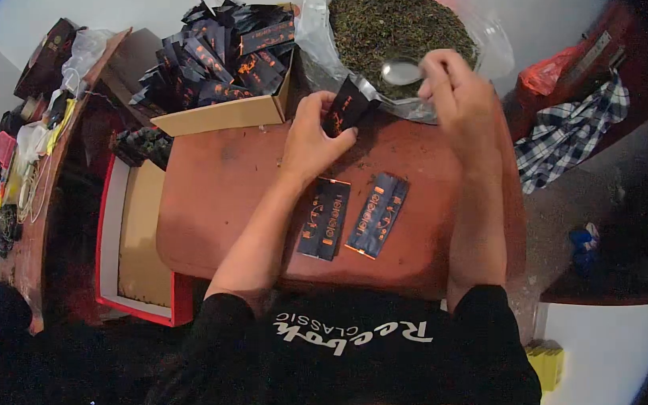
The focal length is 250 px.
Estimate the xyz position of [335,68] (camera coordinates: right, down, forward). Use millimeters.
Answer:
(20, -211, 345)

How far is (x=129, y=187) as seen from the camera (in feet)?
2.058

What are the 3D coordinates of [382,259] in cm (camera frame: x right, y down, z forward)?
(9.5, 9.2, 38.0)

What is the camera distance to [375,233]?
1.256ft

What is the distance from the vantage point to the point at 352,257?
384mm

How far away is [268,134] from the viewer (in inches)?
17.36

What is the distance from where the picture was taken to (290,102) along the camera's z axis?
1.466 feet

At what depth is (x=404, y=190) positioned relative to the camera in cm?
39.1

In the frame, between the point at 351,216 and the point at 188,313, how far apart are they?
1.290ft

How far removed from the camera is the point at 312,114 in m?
0.324

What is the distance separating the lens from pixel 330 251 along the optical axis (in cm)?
37.1

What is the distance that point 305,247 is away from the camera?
37.2 centimetres

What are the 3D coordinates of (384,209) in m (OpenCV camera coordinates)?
(0.097, 0.011, 0.383)
